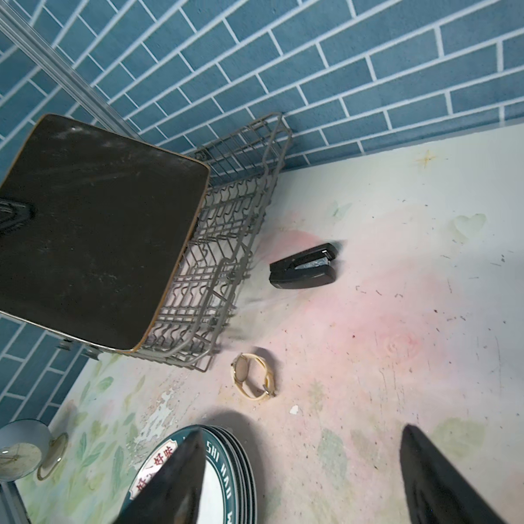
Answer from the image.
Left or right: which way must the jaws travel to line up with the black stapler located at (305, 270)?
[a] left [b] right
[b]
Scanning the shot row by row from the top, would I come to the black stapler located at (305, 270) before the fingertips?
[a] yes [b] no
[a]
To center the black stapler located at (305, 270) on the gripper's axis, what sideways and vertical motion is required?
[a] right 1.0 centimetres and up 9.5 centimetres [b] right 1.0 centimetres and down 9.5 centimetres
[b]
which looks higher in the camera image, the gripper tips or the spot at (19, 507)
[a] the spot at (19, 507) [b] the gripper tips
[b]
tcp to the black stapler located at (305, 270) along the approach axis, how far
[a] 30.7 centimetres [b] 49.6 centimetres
[a]
